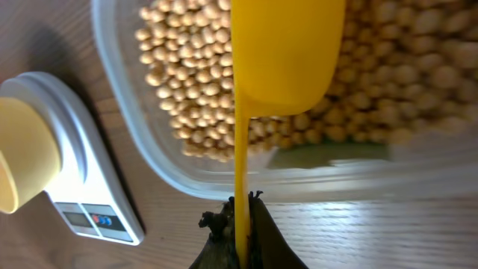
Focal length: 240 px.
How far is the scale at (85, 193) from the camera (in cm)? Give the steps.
True size ≈ 21.6 cm
Edge pixels: (29, 72), (109, 240)
Size in the image = √((109 − 29)² + (240 − 72)²) = 186 px
Depth = focal length × true size ÷ size in the image = 240 × 21.6 ÷ 186 = 27.9 cm
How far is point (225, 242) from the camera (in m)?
0.067
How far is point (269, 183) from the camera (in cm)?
10.1
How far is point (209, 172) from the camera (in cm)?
11.8
